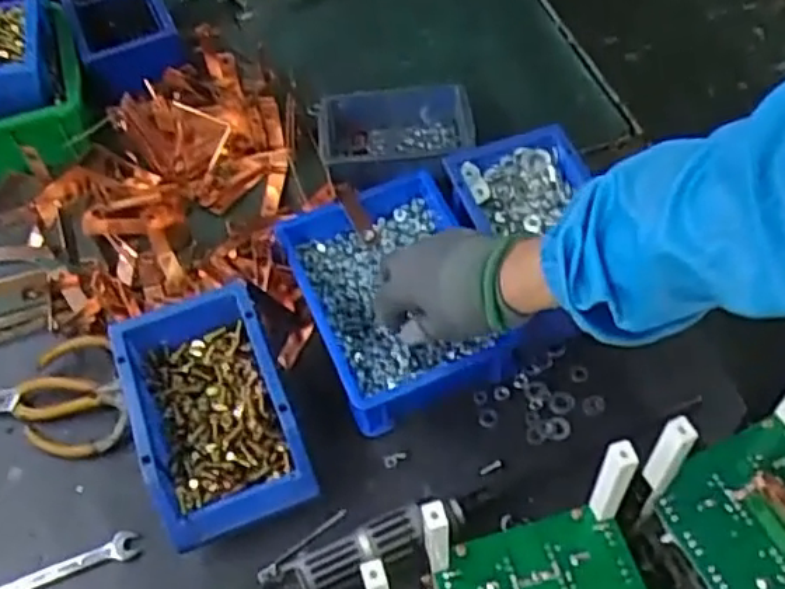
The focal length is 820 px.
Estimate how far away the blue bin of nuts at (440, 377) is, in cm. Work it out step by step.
Edges: (361, 192), (446, 393)
True span ~ 18.2 cm
Apparent span = sqrt((446 - 361)**2 + (393 - 192)**2) = 218 px
Depth = focal length * true span / apparent span = 820 * 18.2 / 218 = 68.5 cm
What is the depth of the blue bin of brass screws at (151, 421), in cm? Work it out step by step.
Edges: (170, 305), (246, 526)
True span ~ 18.0 cm
Apparent span = sqrt((246 - 170)**2 + (526 - 305)**2) = 234 px
Depth = focal length * true span / apparent span = 820 * 18.0 / 234 = 63.1 cm
